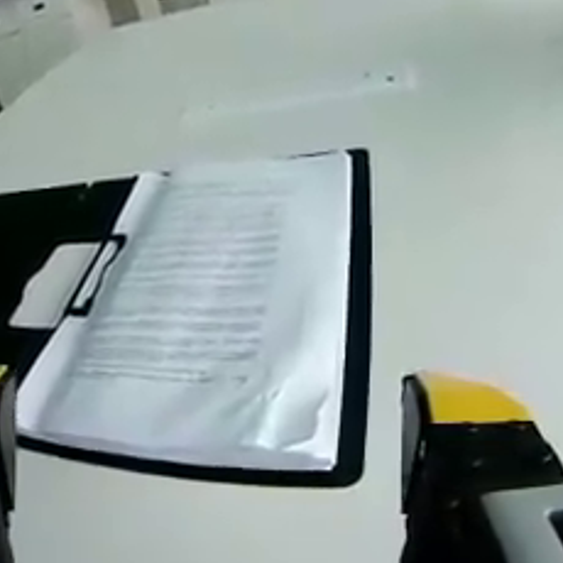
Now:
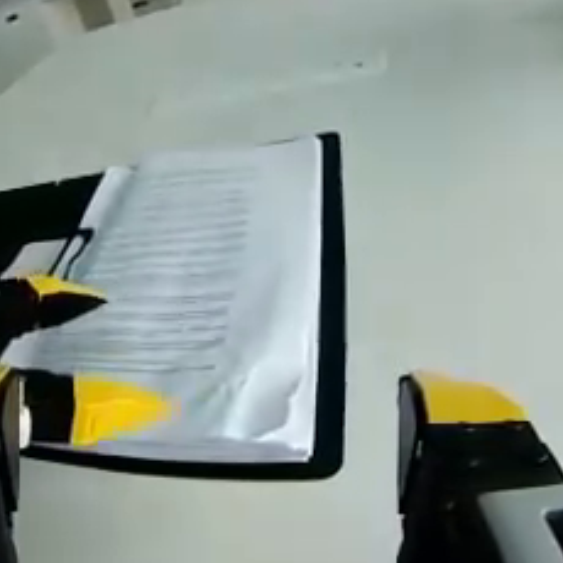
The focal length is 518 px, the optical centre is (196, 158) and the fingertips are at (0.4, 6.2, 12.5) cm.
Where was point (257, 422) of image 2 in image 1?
[287, 433]
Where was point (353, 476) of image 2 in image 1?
[370, 483]
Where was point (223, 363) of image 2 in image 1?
[256, 375]
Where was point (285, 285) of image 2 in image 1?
[315, 300]
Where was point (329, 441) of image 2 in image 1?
[351, 451]
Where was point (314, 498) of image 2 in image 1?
[336, 504]
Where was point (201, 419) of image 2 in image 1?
[234, 428]
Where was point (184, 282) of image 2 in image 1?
[218, 294]
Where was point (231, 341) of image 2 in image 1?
[263, 354]
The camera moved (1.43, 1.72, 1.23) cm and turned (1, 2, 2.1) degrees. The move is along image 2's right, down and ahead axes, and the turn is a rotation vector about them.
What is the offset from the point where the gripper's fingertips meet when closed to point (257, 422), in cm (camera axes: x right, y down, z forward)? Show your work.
In image 1: (287, 433)
Lens distortion: too large to triangulate
Depth by eye ≈ 22.6 cm
Right of the camera ≈ 2.9 cm
Down from the camera ≈ 12.8 cm
From the fingertips = (right, down, depth) − fingertips = (2.9, 12.8, 22.6) − (0.4, 6.2, 12.5) = (2.5, 6.6, 10.1) cm
Between the fingers? no
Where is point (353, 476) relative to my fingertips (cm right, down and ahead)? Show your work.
In image 1: (370, 483)
Lens distortion: too large to triangulate
Depth by eye ≈ 19.8 cm
Right of the camera ≈ 7.2 cm
Down from the camera ≈ 14.7 cm
From the fingertips = (right, down, depth) − fingertips = (7.2, 14.7, 19.8) − (0.4, 6.2, 12.5) = (6.8, 8.5, 7.3) cm
Between the fingers? no
